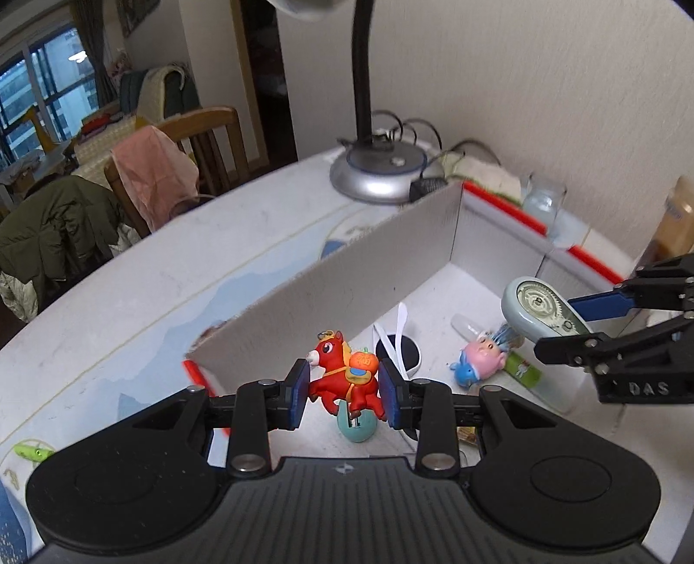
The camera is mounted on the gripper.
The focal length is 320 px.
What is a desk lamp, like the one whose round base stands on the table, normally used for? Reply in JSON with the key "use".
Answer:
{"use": "lighting up a work area"}
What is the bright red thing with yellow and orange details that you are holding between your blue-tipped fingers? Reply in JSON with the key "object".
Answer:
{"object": "toy horse"}
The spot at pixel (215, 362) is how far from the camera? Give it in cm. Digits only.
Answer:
19.4
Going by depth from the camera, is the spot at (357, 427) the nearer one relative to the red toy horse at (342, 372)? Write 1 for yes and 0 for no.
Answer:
0
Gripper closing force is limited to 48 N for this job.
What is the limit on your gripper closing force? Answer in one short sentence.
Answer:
My gripper closing force is limited to 48 N.
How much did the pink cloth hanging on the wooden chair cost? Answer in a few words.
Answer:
Can't tell from the photo.
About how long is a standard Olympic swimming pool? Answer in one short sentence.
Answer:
An Olympic swimming pool is 50 metres long.
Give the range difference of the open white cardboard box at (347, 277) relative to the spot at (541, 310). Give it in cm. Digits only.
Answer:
5.5
